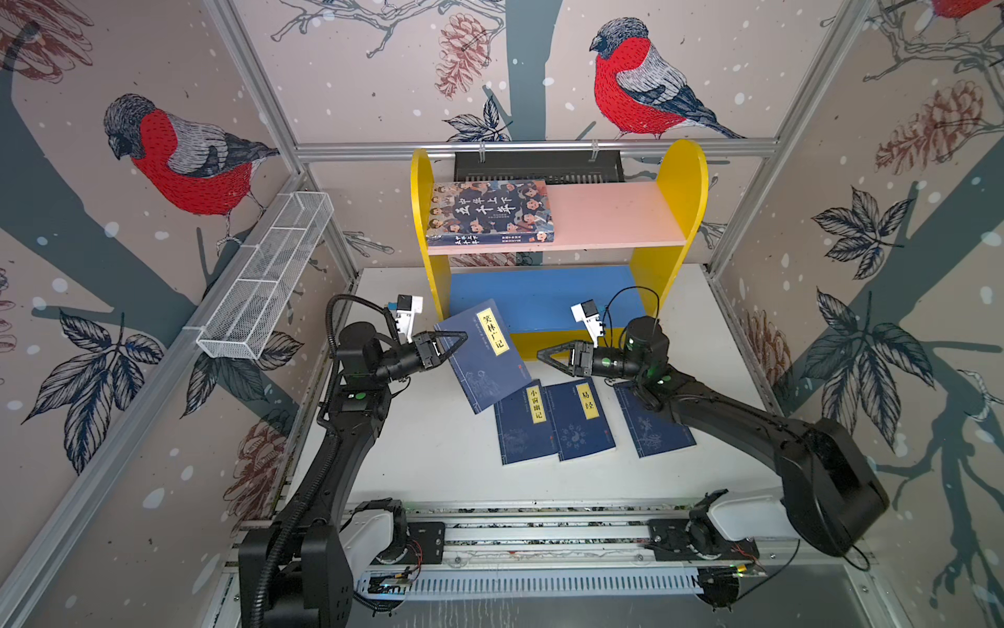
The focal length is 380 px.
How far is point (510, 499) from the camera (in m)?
0.81
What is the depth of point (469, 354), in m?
0.73
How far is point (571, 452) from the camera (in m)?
0.85
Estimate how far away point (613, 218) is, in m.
0.77
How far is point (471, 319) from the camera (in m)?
0.74
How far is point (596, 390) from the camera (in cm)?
94.3
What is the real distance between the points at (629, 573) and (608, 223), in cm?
67.0
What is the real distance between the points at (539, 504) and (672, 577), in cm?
27.5
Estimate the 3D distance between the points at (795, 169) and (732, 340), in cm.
46.5
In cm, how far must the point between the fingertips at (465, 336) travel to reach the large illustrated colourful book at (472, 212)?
23.8
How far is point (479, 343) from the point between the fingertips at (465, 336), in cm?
3.2
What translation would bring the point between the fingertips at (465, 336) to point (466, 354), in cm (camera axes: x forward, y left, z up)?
-0.9, -0.2, -3.3
